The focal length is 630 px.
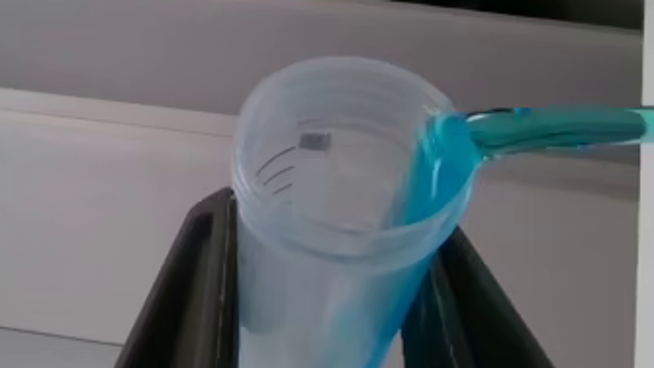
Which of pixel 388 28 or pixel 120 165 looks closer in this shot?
pixel 120 165

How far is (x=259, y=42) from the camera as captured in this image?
1021 millimetres

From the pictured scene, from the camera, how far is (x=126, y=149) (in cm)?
84.1

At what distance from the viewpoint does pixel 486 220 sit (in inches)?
33.27

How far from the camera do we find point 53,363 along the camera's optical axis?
101.5 cm

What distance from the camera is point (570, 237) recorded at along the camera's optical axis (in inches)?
33.57

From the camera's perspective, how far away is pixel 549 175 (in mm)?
830

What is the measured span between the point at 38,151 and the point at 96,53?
0.830 feet

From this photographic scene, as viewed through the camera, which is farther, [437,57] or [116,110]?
[437,57]

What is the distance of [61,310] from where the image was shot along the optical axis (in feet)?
3.247

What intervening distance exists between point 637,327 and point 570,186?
0.529 m

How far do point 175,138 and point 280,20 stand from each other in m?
0.290

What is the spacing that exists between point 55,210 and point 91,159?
11.3 cm

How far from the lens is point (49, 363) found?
3.330ft

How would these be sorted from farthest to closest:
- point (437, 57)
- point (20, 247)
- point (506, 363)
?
point (437, 57) > point (20, 247) > point (506, 363)

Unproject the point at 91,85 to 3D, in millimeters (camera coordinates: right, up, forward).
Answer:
(-401, 168, 1054)

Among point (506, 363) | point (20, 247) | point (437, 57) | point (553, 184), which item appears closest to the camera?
point (506, 363)

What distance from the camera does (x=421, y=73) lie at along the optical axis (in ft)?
3.400

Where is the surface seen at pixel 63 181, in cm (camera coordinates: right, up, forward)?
(-37.5, 0.5, 87.0)

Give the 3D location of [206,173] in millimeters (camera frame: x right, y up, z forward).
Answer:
(-164, 14, 851)

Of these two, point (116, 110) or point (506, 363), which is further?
point (116, 110)

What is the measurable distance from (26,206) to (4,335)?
288 mm

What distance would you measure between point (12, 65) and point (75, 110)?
307 millimetres
